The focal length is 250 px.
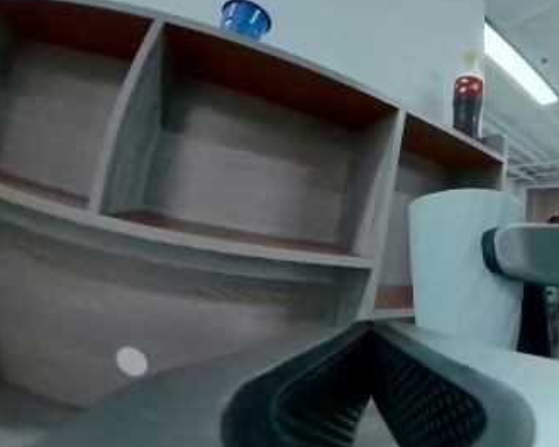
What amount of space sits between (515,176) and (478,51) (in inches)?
200.45

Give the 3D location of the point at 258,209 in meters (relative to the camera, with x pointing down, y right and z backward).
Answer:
(-0.021, -0.032, -0.399)

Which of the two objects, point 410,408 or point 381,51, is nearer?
point 410,408

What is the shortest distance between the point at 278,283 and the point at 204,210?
0.502ft

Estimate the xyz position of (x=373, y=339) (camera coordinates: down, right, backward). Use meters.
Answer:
(0.049, 0.036, -0.098)

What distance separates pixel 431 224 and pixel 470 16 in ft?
2.62

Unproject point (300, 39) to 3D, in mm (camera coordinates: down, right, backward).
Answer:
(-319, 16, -393)

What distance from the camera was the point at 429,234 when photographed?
0.13 meters

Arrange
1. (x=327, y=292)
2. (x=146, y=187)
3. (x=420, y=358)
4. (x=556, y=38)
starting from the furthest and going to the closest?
(x=556, y=38), (x=327, y=292), (x=146, y=187), (x=420, y=358)

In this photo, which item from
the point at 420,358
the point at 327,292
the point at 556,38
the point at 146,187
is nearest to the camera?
the point at 420,358

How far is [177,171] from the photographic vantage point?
1.237 feet

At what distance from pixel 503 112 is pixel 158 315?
12.132ft

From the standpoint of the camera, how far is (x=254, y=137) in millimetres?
391

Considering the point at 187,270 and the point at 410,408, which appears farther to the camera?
the point at 187,270

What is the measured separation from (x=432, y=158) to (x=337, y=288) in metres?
0.32

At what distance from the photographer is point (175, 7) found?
1.176 feet

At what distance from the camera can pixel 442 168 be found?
448 millimetres

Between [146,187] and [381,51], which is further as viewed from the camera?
[381,51]

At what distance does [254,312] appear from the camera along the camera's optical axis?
40.3cm

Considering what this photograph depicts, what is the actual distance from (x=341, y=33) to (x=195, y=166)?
353 mm

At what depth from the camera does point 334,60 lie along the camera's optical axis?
0.40m

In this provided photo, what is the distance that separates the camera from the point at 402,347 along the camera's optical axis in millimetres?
81

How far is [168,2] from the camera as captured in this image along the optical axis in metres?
0.36
